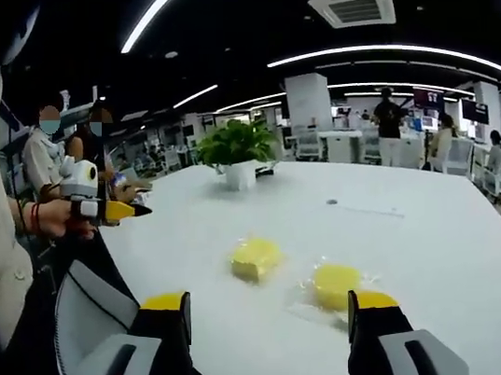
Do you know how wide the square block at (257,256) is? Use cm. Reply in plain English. Approximately 9.2 cm.
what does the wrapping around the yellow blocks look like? it's clear and shiny, like crinkly see-through plastic.
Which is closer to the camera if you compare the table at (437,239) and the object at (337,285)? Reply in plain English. The object at (337,285) sits closer.
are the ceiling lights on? yes, they're on
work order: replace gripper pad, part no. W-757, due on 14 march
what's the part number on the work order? it's W-757
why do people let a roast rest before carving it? resting helps the meat hold on to its juices so it stays moist when you slice it.
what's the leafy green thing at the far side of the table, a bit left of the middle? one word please plant
